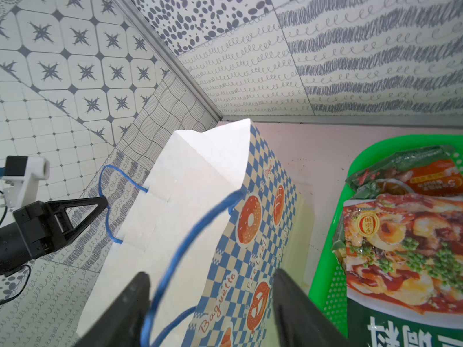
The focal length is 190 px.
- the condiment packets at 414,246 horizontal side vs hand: right
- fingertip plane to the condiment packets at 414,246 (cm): 8.9
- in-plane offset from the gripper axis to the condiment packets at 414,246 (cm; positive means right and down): [21.7, 7.2]
